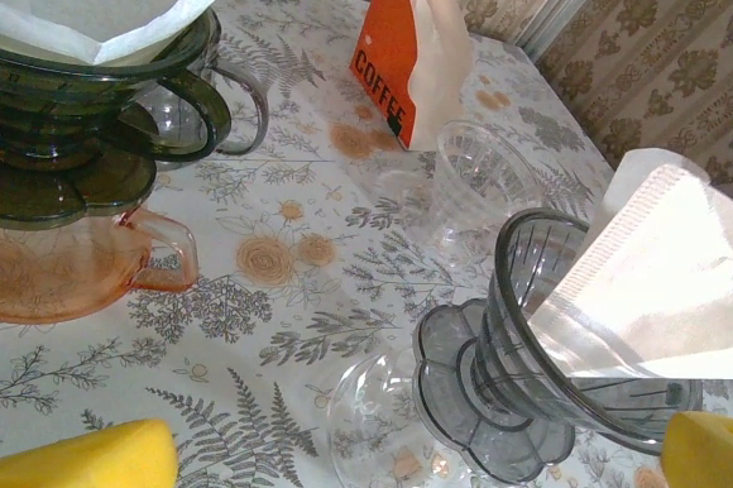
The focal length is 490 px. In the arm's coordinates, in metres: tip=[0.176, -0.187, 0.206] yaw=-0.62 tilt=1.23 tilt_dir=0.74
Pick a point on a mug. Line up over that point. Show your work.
Mug: pixel (63, 273)
Going straight down, the gripper lands: below the image
Offset right in the image ~ -0.108 m
Offset up in the image ~ 0.131 m
Image right, in the arm's axes = (cos(yaw), sin(yaw)) = (cos(-0.62), sin(-0.62)) = (0.814, -0.581)
Image up, in the arm's axes = (-sin(yaw), cos(yaw)) = (0.581, 0.814)
Move = offset right * image right + offset up * image up = -0.108 * (0.814, -0.581) + 0.131 * (0.581, 0.814) = (-0.012, 0.169) m
Target = tip + move = (0.176, -0.187) + (-0.012, 0.169) = (0.164, -0.018) m
Distance to move = sqrt((-0.012)**2 + 0.169**2) = 0.169 m
Lined up before moving (within 0.02 m)? 0.169 >= 0.02, so no
